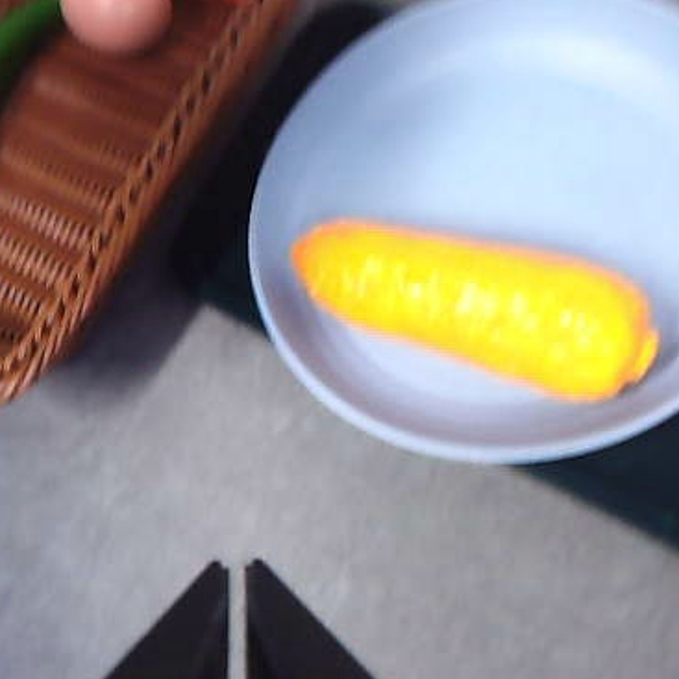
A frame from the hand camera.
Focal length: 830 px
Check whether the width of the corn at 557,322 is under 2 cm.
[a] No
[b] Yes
a
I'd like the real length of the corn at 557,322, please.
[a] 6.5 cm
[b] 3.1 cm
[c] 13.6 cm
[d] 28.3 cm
c
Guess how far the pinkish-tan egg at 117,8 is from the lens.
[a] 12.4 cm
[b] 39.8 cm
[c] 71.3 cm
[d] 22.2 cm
b
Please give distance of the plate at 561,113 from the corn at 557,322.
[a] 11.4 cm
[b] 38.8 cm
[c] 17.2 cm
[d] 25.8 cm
a
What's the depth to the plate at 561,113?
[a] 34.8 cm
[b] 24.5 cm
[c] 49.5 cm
a
